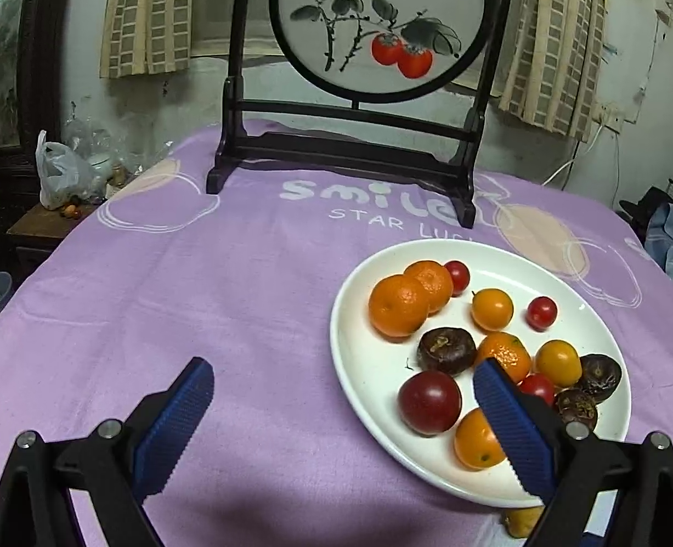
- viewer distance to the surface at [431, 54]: 13.0 inches.
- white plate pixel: [370, 361]
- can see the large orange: Yes.
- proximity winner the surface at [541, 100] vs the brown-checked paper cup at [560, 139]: Brown-checked paper cup not visible.
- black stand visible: Yes.
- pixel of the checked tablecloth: Not in the image.
